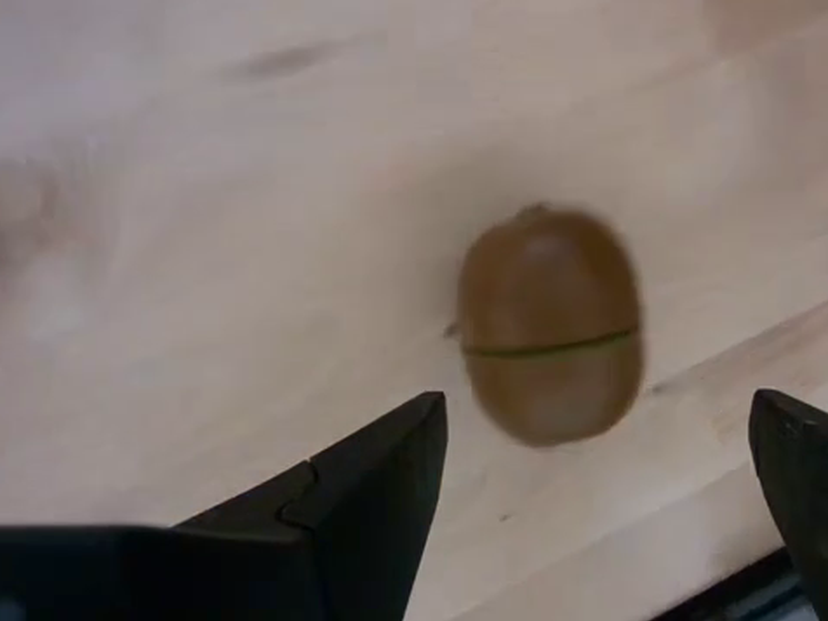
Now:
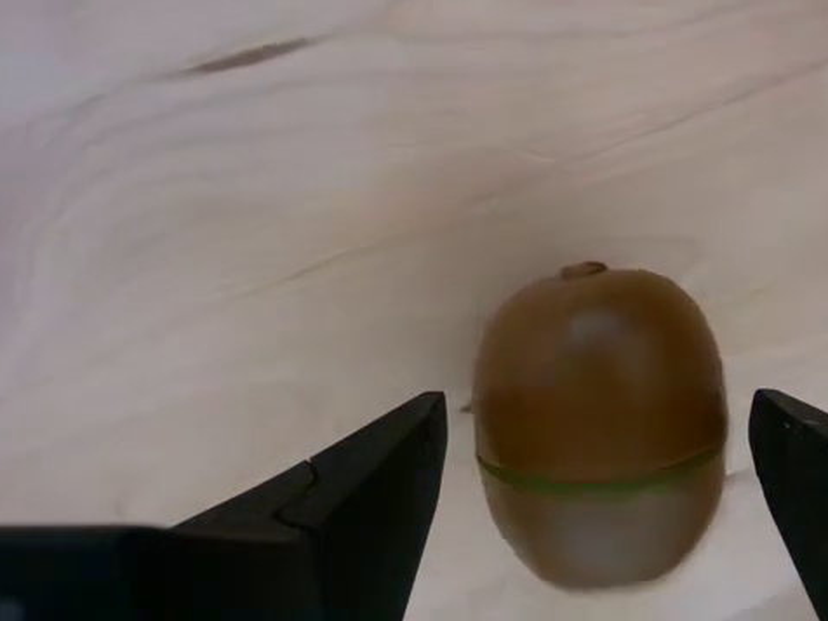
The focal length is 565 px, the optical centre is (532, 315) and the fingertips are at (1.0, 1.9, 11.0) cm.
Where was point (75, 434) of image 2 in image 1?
[146, 356]
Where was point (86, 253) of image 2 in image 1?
[162, 210]
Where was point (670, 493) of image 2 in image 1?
[603, 356]
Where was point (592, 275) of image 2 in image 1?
[542, 212]
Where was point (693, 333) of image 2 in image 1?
[617, 248]
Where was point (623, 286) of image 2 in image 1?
[564, 217]
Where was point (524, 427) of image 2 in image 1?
[492, 315]
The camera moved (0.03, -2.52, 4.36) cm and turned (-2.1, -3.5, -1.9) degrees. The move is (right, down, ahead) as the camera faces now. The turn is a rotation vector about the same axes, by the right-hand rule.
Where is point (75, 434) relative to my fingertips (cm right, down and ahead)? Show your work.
Same point in image 1: (146, 356)
Lens distortion: small
With the camera's turn undone = (146, 356) rotated by (2.1, 3.5, 1.9) degrees = (194, 322)
Parallax in x = 194 - 75 = 119 px
Pixels from centre = 194 - 532 = -338 px
Depth = (focal length × move right - pixels from centre × move ahead) / parallax = (565 × 0.03 - (-338) × 4.36) / 119 = (16.95 - (-1473.68)) / 119 = 1490.63 / 119 = 12.5 cm
Right of the camera ≈ -10.3 cm
Down from the camera ≈ 2.7 cm
Offset = (right, down, depth) - fingertips = (-10.3, 2.7, 12.5) - (1.0, 1.9, 11.0) = (-11.3, 0.8, 1.5) cm
Between the fingers? no
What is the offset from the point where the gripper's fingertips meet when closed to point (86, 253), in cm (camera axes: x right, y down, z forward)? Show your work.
Same point in image 1: (162, 210)
Lens distortion: small
With the camera's turn undone = (162, 210) rotated by (2.1, 3.5, 1.9) degrees = (211, 181)
Parallax in x = 211 - 86 = 125 px
Pixels from centre = 211 - 532 = -321 px
Depth = (focal length × move right - pixels from centre × move ahead) / parallax = (565 × 0.03 - (-321) × 4.36) / 125 = (16.95 - (-1399.56)) / 125 = 1416.51 / 125 = 11.3 cm
Right of the camera = (x - centre x) × depth / focal length = (86 - 532) × 11.3 / 565 = -8.9 cm
Down from the camera = (y - centre y) × depth / focal length = (253 - 315) × 11.3 / 565 = -1.2 cm
Offset = (right, down, depth) - fingertips = (-8.9, -1.2, 11.3) - (1.0, 1.9, 11.0) = (-9.9, -3.1, 0.3) cm
Between the fingers? no
